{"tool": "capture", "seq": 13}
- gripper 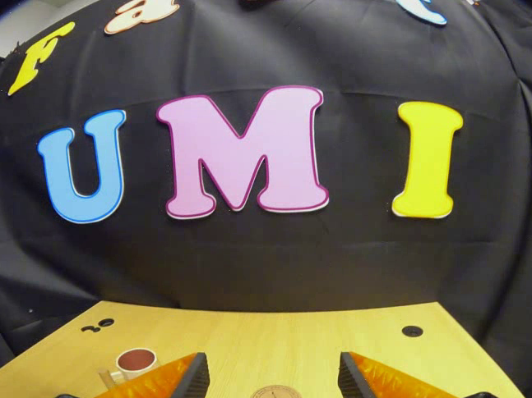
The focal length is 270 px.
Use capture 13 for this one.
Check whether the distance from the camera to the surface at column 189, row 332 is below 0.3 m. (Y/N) N.
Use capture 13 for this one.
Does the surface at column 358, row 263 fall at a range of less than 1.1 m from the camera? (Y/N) Y.
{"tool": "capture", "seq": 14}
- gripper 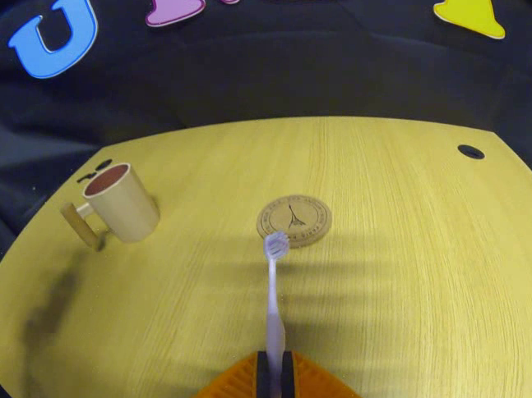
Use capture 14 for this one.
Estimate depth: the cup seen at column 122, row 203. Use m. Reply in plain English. Its depth is about 0.290 m.
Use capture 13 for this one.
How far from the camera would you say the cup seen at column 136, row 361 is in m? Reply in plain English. About 0.321 m.
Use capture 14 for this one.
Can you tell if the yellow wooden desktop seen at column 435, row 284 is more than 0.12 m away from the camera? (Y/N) Y.
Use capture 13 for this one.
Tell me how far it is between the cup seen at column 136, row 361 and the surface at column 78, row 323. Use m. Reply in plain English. About 0.405 m.
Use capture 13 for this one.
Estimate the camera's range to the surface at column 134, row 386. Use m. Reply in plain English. 0.084 m.
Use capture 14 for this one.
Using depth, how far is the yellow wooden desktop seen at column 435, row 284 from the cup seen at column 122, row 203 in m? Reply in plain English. roughly 0.364 m
